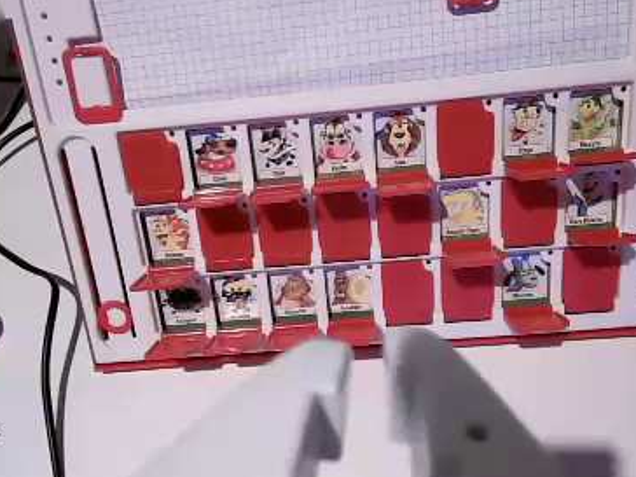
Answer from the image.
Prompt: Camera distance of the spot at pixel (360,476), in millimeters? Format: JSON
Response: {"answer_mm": 307}

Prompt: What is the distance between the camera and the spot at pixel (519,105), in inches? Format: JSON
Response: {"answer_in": 11.9}

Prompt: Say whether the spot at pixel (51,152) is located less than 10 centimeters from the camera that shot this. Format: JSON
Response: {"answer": false}

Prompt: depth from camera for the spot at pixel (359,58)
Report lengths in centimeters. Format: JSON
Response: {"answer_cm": 29.6}

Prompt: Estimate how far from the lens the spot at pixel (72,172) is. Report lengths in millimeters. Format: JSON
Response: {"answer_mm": 311}

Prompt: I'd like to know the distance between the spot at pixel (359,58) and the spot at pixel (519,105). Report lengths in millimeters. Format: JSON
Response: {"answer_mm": 82}

